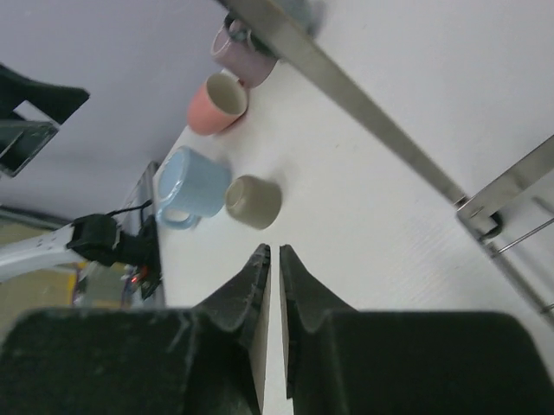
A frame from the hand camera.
Test: the taupe cup at pixel column 253, row 198 width greater than 3.9 cm?
A. Yes B. No
=> A
What depth does the camera see the taupe cup at pixel column 253, row 198 at?
A. 20.7 cm B. 41.5 cm
=> B
Depth reading at the light blue mug at pixel column 193, row 183?
A. 108.4 cm B. 50.4 cm
=> B
Give me the range from the camera to the mauve cup at pixel column 253, row 67.
A. 38.0 cm B. 55.9 cm
=> B
